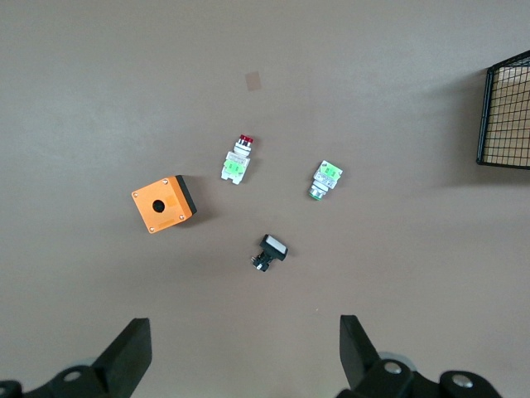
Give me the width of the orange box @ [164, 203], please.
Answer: 87 mm
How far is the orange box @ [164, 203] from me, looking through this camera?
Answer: Approximately 531 mm.
